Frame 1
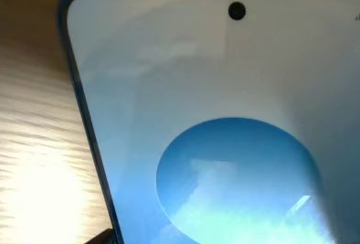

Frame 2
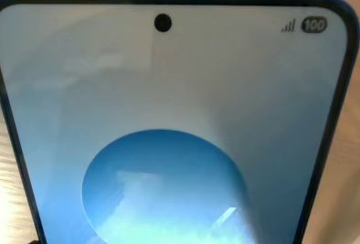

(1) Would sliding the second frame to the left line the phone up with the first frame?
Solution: No
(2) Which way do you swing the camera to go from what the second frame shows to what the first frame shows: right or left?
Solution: Left
